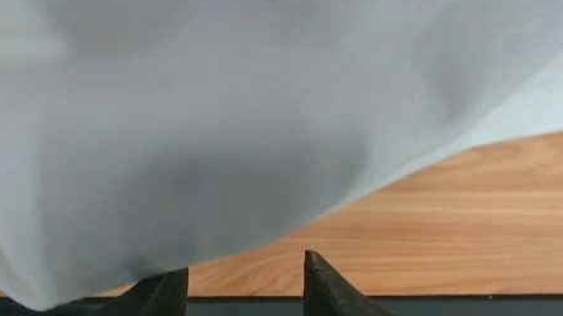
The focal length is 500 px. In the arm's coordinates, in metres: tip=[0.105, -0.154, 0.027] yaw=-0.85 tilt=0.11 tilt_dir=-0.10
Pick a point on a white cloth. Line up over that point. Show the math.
White cloth: pixel (100, 90)
Where the gripper would land: (239, 212)
Error right in the picture ≈ -0.033 m
Error up in the picture ≈ 0.055 m
Picture right, in the arm's axes = (cos(yaw), sin(yaw)) = (cos(-0.85), sin(-0.85)) = (0.660, -0.751)
Picture up, in the arm's axes = (-sin(yaw), cos(yaw)) = (0.751, 0.660)
Move = error right × picture right + error up × picture up = -0.033 × (0.660, -0.751) + 0.055 × (0.751, 0.660) = (0.020, 0.061) m
Goal = tip + move = (0.105, -0.154) + (0.020, 0.061) = (0.125, -0.093) m
Length of the move = √(0.020² + 0.061²) = 0.064 m
Lined up already (within 0.02 m)? 0.064 ≥ 0.02, so no
